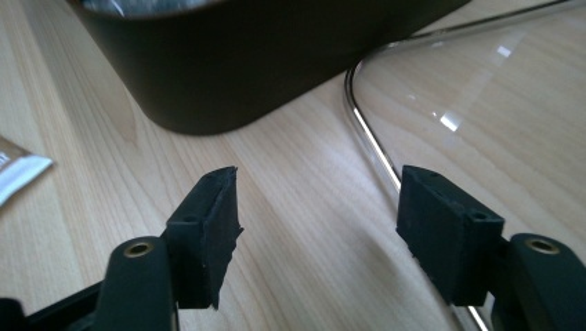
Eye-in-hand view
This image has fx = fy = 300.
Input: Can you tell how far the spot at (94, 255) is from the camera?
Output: approximately 0.12 metres
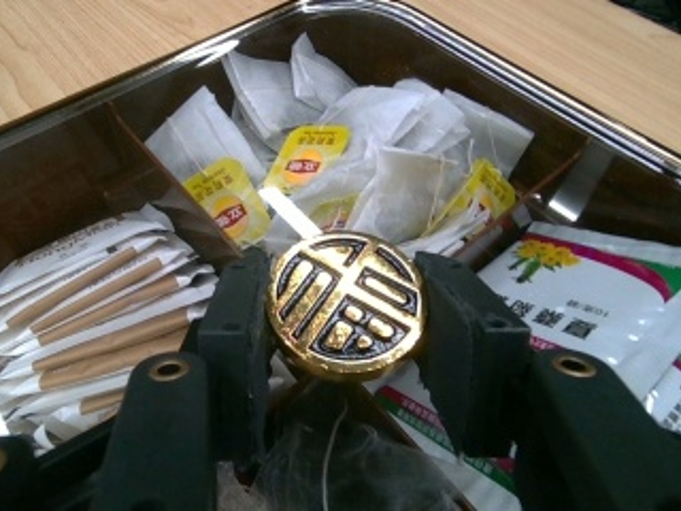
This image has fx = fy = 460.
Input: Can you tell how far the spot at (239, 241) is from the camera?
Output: approximately 0.17 metres
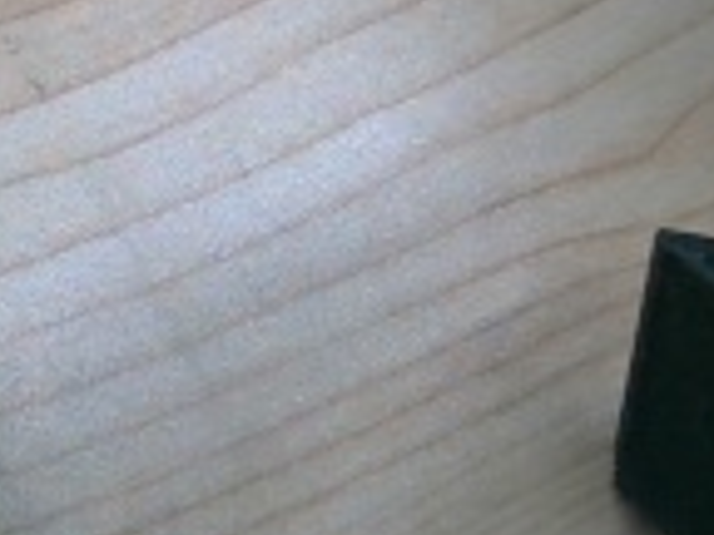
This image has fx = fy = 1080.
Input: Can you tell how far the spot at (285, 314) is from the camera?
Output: approximately 0.11 metres
